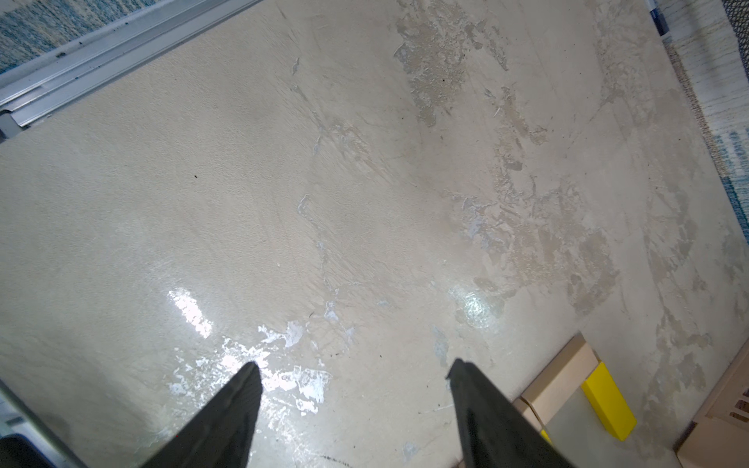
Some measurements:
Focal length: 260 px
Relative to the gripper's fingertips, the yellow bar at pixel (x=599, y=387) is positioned 253 millimeters right, 184 millimeters down and 117 millimeters forward.
